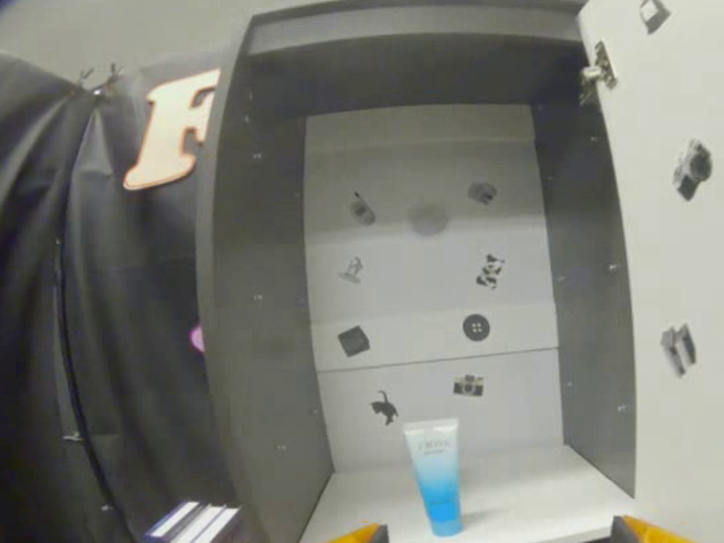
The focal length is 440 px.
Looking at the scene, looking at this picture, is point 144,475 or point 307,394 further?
point 144,475

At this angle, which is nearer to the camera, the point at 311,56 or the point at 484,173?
the point at 311,56

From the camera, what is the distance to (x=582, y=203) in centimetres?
45.9

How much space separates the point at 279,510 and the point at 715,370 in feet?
1.30

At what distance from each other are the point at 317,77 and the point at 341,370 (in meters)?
0.46

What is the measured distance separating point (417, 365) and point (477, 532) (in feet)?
0.98

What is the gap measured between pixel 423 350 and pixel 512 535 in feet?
1.08

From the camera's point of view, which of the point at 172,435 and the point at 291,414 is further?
the point at 172,435

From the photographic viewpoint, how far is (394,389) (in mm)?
605

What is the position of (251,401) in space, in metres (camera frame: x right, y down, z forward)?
(-0.105, 0.126, 0.375)

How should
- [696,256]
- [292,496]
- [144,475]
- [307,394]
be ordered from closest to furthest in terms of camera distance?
1. [696,256]
2. [292,496]
3. [307,394]
4. [144,475]

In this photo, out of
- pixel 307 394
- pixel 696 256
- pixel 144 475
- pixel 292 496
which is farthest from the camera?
pixel 144 475

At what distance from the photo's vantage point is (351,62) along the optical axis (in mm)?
465

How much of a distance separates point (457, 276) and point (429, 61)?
345 millimetres

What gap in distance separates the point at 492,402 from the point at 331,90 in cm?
55.8

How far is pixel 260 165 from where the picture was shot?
0.48m

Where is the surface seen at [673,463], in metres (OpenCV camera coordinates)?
(0.239, 0.168, 0.247)

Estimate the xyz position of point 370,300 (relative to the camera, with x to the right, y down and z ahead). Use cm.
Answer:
(1.2, 4.8, 63.0)

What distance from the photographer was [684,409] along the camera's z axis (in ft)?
0.79

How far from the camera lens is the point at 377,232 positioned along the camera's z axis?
646mm

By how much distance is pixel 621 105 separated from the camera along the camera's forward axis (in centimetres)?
31.9

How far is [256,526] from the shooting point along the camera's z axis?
31.1cm

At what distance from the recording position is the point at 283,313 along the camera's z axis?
520 mm
